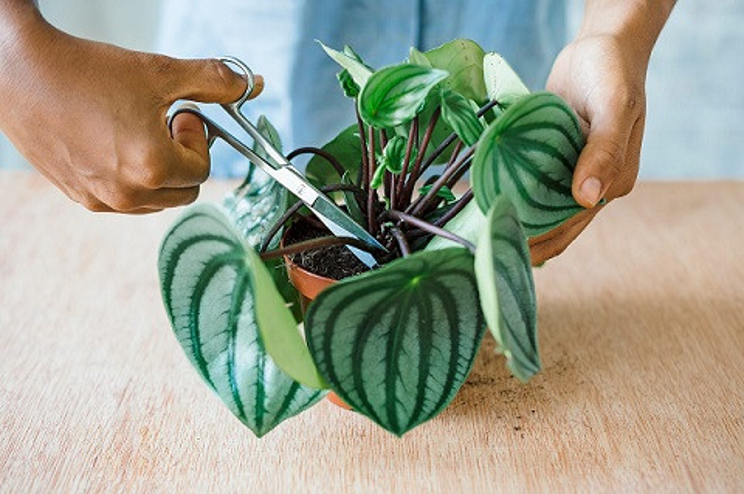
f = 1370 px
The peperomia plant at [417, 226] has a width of two hundred eighteen millimetres.
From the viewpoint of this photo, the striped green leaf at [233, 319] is six hundred sixty-one millimetres away.
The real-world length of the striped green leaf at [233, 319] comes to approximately one hundred nine millimetres.
